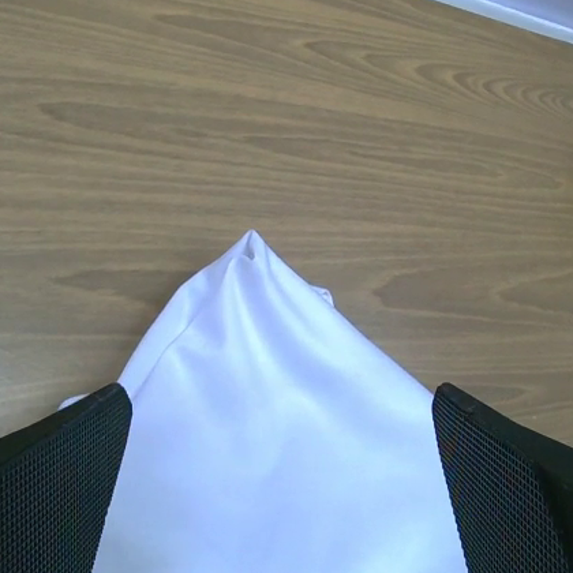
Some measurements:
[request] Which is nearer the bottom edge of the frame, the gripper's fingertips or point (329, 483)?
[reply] point (329, 483)
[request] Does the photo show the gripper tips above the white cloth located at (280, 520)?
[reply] yep
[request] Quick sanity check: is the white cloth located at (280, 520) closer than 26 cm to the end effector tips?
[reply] yep
